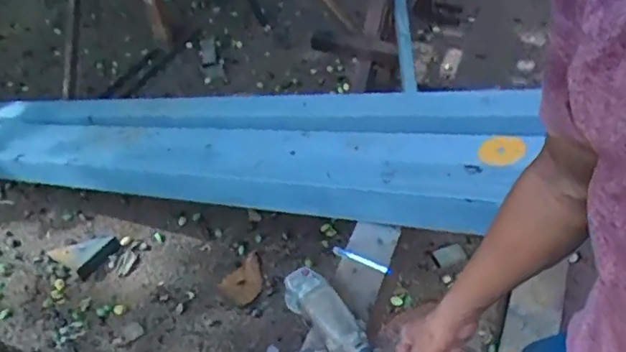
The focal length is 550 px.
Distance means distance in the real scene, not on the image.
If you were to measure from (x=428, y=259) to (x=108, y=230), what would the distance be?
1071 mm

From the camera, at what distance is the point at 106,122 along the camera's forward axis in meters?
1.888

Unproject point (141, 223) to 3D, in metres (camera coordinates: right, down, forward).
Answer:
(-0.596, 0.164, 1.928)

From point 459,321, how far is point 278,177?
0.650 meters

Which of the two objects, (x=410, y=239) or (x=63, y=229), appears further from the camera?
(x=63, y=229)

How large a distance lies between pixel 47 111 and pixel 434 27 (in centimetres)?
174.0

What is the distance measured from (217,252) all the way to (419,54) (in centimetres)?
133.2

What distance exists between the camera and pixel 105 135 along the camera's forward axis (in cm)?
180.4

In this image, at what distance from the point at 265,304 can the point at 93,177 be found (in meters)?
0.633

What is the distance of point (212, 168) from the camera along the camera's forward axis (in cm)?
134.1

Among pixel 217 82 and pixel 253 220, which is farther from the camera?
pixel 217 82

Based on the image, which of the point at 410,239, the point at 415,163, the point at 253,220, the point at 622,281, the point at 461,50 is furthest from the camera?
the point at 461,50

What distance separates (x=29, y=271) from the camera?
1.805 meters

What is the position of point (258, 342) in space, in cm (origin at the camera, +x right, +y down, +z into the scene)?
(-15.2, 46.7, 155.5)

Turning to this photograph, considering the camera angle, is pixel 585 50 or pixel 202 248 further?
pixel 202 248

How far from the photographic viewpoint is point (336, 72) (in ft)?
8.559

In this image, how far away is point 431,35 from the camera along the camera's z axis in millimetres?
2605

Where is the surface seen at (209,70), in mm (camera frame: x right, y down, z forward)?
(-495, -509, 2660)

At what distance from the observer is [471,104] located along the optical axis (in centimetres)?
127.9

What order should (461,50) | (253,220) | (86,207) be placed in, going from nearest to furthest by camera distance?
1. (253,220)
2. (86,207)
3. (461,50)

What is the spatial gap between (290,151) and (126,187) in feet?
1.850

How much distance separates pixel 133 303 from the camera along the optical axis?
1.649 meters

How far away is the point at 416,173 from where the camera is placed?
1.135 metres
